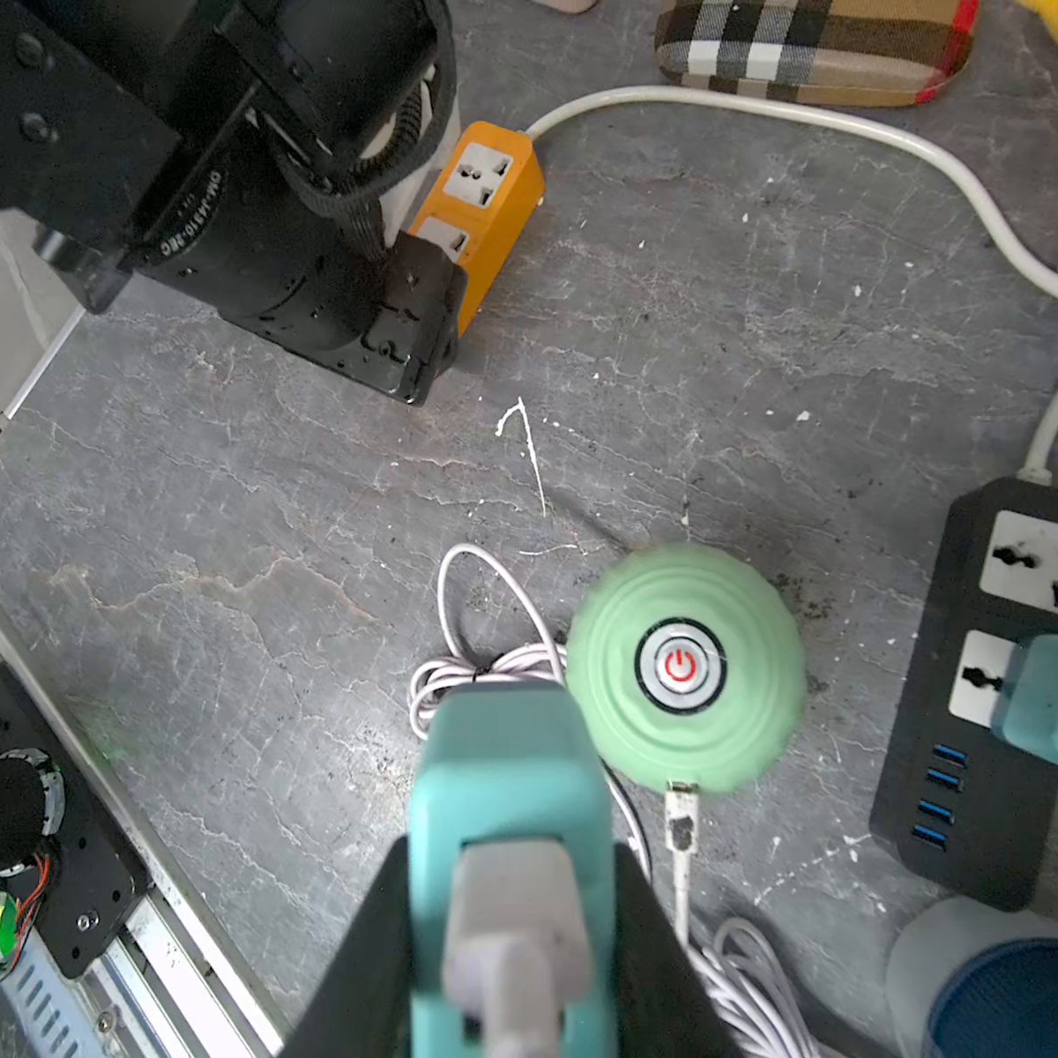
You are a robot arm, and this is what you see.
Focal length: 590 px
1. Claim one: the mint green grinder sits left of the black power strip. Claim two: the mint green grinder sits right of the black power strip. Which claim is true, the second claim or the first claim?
the first claim
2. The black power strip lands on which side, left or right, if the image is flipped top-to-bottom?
right
